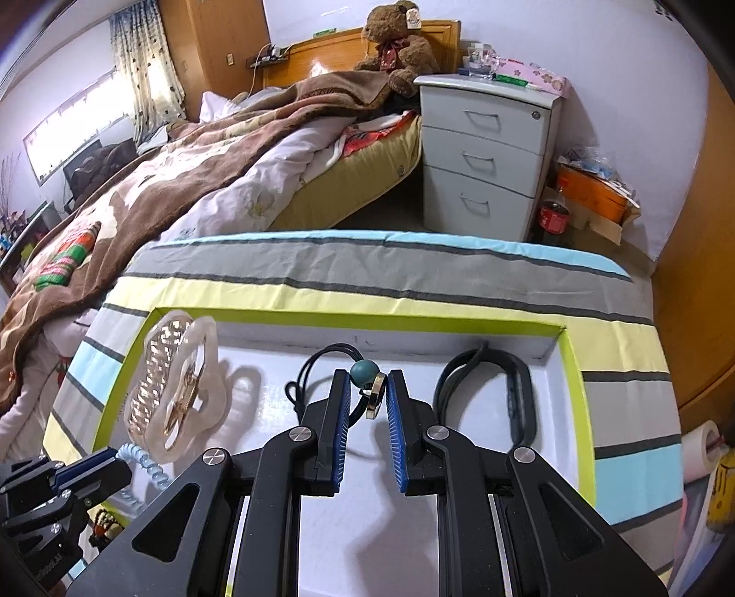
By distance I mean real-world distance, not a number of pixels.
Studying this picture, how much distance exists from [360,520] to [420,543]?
0.103 feet

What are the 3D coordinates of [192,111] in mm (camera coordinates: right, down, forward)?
(-1424, -1619, 1570)

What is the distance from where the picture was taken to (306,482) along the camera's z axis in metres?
0.063

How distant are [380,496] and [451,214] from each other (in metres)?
0.939

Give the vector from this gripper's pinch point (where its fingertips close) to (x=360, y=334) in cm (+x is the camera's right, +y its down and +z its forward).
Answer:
(-0.4, -2.2, 2.7)

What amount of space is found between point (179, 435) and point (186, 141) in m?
1.519

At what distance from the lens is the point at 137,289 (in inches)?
9.66

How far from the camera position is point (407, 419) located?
85 mm

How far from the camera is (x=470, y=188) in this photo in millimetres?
786

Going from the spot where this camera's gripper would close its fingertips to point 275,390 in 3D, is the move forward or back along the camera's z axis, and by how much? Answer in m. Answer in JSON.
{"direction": "forward", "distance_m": 0.027}

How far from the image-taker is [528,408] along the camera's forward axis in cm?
11.6

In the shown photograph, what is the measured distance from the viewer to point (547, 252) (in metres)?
0.207

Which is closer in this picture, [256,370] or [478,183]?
[256,370]

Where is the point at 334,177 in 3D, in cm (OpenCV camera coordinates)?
(-7.9, -33.1, 66.1)

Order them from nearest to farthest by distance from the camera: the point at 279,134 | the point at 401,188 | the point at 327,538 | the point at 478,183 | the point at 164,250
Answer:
the point at 327,538 < the point at 164,250 < the point at 279,134 < the point at 478,183 < the point at 401,188

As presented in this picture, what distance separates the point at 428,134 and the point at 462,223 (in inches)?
12.73

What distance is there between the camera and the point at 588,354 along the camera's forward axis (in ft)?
0.476

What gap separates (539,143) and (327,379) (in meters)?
0.767

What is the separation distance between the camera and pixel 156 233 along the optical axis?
1.384 ft

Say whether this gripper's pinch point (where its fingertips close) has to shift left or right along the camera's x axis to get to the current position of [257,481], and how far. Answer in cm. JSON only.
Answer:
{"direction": "left", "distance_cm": 2.8}

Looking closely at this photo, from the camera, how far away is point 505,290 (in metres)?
0.187

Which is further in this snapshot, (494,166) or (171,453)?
(494,166)

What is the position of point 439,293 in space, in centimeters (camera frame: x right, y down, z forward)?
(5.2, -1.0, 19.2)

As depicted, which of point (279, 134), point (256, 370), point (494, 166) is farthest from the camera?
point (494, 166)

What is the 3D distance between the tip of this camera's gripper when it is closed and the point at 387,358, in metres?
0.035

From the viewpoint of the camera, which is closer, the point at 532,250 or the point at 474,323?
the point at 474,323

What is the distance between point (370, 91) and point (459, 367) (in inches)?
38.57
